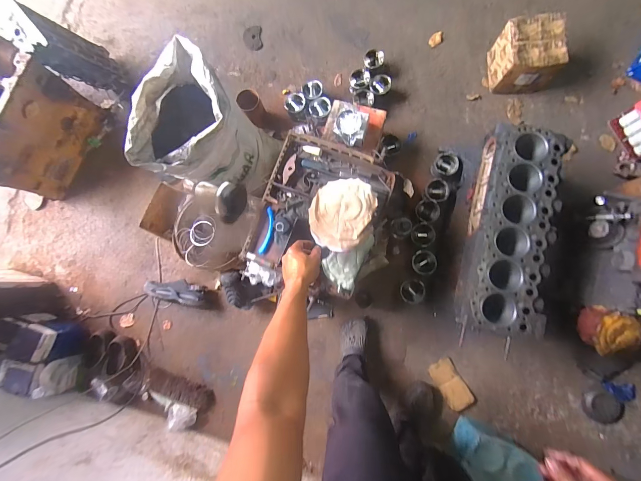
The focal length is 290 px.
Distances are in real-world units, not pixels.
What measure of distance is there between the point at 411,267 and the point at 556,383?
0.703 m

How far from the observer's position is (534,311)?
882 millimetres

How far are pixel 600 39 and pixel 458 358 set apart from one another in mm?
1523

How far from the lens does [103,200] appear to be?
1461mm

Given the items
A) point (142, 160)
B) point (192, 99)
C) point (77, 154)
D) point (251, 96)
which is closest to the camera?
point (142, 160)

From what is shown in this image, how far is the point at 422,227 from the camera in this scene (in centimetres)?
116.3

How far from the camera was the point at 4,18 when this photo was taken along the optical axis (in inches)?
40.92

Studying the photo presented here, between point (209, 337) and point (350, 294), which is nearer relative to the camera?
point (350, 294)

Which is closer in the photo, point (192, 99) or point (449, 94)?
point (192, 99)

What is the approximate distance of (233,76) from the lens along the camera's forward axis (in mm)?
1408

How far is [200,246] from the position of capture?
1055 mm

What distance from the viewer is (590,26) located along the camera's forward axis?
129.0cm

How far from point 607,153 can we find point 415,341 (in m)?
1.111

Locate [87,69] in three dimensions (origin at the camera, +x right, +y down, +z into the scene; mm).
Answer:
(-987, -722, 1230)

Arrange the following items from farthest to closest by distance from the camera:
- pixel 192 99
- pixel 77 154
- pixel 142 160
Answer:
pixel 77 154 > pixel 192 99 > pixel 142 160

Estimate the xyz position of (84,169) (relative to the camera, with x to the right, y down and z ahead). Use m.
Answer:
(-1.152, -0.348, 1.418)

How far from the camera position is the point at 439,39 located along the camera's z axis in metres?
1.329

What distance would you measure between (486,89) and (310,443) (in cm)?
164.0

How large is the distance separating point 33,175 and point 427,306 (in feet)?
5.751

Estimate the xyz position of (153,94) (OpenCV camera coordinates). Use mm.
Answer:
(-515, -448, 895)

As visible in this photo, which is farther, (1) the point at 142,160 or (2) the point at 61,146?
(2) the point at 61,146

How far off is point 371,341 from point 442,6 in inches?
60.64

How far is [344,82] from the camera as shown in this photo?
135.1cm
